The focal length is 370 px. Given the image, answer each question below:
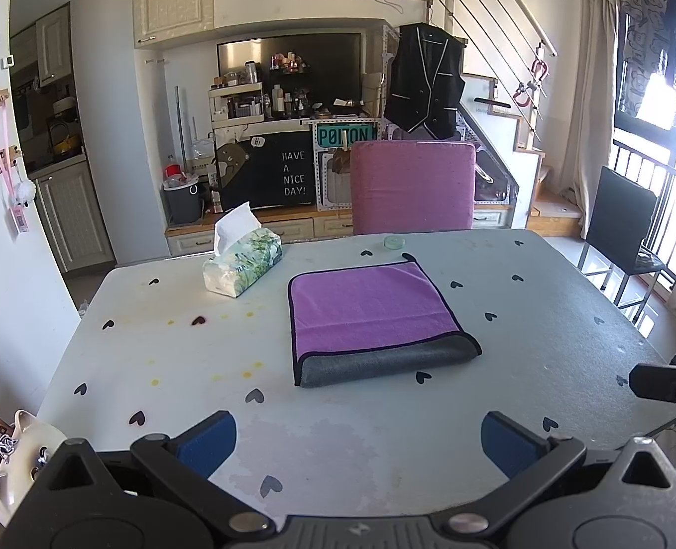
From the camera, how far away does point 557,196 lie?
114.36 inches

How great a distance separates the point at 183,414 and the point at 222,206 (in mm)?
2076

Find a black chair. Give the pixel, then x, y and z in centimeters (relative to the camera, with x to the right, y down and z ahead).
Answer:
(618, 228), at (145.3, -30.1, 153.9)

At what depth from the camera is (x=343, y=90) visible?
2.403m

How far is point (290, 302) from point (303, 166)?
173.4 centimetres

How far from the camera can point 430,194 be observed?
7.072ft

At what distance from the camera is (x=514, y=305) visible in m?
0.696

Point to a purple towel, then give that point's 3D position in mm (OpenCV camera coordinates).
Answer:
(370, 308), at (60, 63, 694)

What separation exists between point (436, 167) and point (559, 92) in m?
1.636

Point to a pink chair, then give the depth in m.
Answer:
[411, 186], 2.113 m

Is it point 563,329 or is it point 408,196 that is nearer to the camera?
point 563,329

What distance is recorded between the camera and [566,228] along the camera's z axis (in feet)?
8.761

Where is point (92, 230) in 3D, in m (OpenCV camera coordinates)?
(-1.723, -0.368, 2.201)

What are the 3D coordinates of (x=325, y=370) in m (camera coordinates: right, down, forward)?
(-0.019, 0.143, 0.541)

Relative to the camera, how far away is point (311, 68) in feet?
7.493

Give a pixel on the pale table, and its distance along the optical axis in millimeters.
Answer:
[160,342], 632 millimeters

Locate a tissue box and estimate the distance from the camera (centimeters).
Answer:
[242, 266], 73.5 centimeters

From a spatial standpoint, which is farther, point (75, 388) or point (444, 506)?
point (75, 388)

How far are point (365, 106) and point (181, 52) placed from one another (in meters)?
1.356

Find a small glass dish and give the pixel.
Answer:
[393, 241]

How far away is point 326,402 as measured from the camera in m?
0.512

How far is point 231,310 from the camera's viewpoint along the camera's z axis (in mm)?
706
